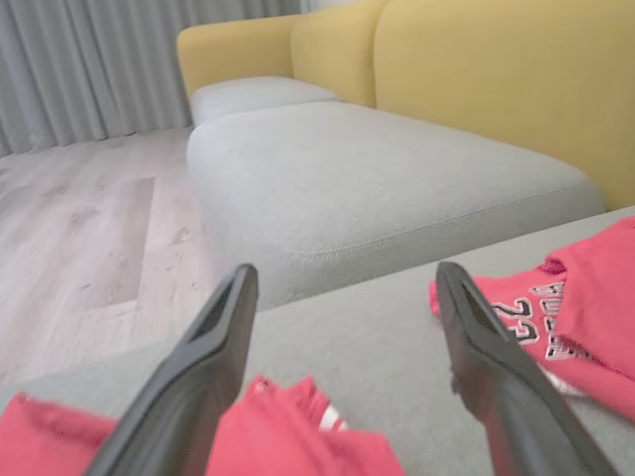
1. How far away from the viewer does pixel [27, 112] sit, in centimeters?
Approximately 313.7 centimeters.
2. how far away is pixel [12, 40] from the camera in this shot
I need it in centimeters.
Somewhere near 297.6 centimeters.
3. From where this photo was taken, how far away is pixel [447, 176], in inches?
Its depth is about 26.7 inches.
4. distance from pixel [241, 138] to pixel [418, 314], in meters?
About 0.835 meters.
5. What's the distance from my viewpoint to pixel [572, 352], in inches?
It's roughly 9.6 inches from the lens.
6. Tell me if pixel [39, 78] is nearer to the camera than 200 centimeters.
No.
